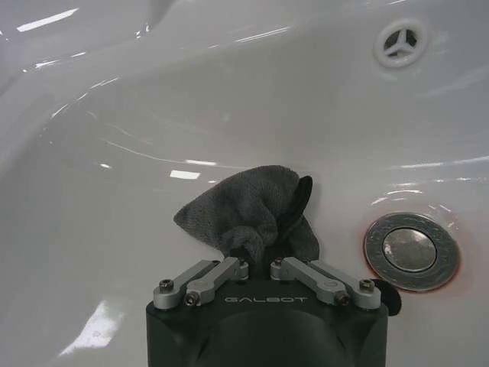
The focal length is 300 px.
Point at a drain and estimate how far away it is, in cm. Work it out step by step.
Position in the image: (410, 251)
Edges: (395, 284), (428, 219)
Apparent span = √((428 − 395)² + (284 − 219)²) = 73 px
Physical span ≈ 5.5 cm
Depth = focal length × physical span / apparent span = 300 × 5.5 / 73 = 22.6 cm
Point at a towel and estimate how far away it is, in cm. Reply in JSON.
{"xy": [248, 211], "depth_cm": 20.9}
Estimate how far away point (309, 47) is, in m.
0.20
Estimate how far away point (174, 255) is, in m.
0.26
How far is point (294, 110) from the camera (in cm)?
22.9
